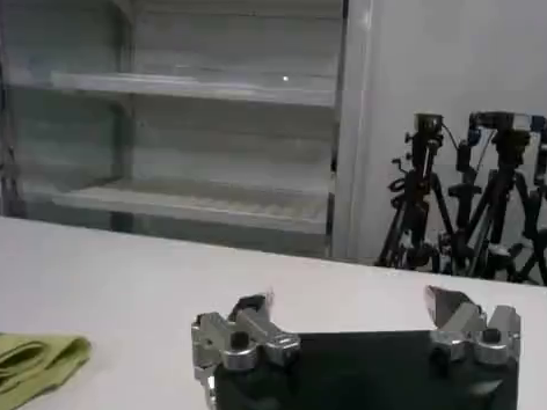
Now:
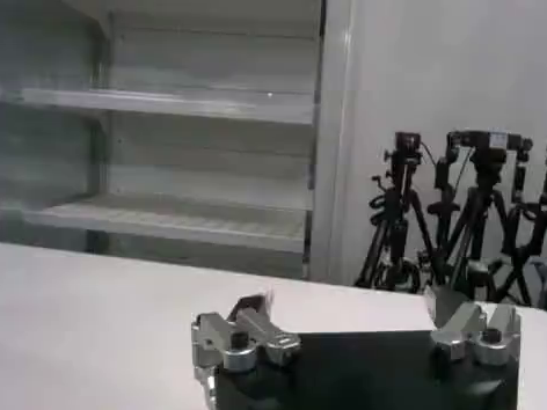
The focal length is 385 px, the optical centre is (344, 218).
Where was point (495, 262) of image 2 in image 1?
[515, 245]
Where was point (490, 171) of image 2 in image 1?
[513, 154]
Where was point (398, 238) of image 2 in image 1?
[418, 220]
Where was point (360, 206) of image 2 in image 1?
[380, 189]
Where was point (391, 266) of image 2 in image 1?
[411, 249]
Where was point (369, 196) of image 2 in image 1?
[389, 178]
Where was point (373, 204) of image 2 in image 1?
[393, 187]
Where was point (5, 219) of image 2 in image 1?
[36, 201]
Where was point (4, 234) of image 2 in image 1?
[37, 216]
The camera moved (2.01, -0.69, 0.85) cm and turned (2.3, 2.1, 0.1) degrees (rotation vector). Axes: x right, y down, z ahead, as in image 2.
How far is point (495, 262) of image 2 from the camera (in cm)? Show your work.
In image 1: (515, 245)
Lens distortion: small
With the camera's turn undone = (515, 245) rotated by (-2.3, -2.1, -0.1) degrees = (499, 260)
Parallax in x = 499 − 495 = 4 px, too small to triangulate
Depth by eye ≈ 128.1 cm
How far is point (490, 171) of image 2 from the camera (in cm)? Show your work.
In image 1: (513, 154)
Lens distortion: small
With the camera's turn undone = (513, 154) rotated by (-2.3, -2.1, -0.1) degrees = (495, 170)
Parallax in x = 495 − 490 = 5 px, too small to triangulate
Depth by eye ≈ 116.3 cm
